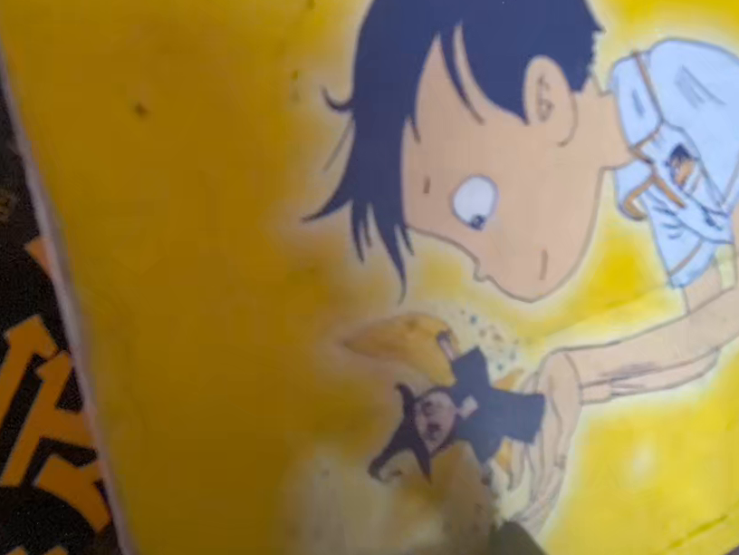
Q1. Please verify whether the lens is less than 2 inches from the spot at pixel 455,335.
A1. No.

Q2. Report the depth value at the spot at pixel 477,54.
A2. Approximately 83 millimetres.

